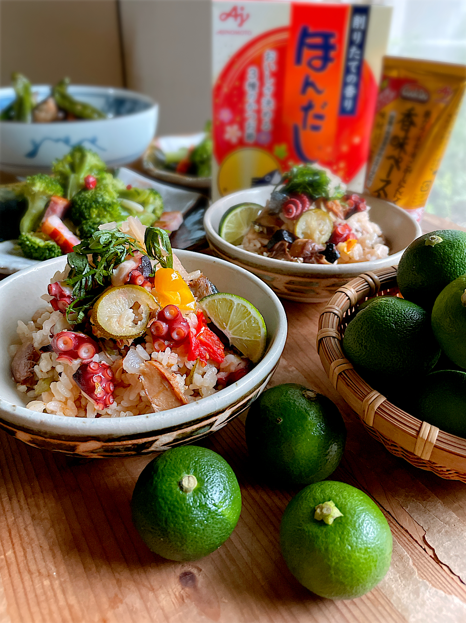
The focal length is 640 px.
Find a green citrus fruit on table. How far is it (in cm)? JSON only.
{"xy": [186, 503], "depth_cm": 24.9}
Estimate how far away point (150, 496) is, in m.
0.253
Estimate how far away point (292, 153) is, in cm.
54.1
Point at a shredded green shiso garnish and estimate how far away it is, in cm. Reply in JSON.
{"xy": [106, 262], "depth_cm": 30.4}
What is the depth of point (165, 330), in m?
0.291
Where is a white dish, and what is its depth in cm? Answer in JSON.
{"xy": [308, 273], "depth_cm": 36.3}
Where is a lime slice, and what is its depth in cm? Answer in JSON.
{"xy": [237, 322], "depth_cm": 31.1}
